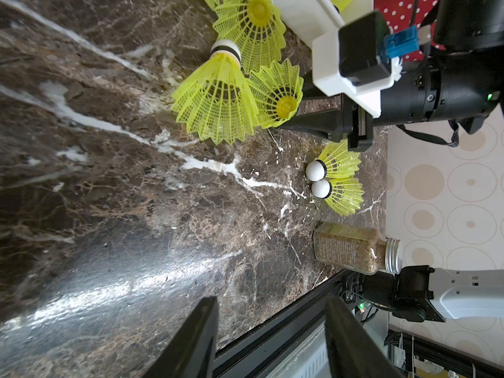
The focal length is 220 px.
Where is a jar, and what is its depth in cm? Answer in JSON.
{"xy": [352, 247], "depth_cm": 29.9}
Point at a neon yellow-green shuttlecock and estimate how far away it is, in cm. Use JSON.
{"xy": [276, 83], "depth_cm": 20.5}
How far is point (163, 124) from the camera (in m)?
0.164
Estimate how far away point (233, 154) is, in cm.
21.6
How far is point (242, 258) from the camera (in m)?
0.228
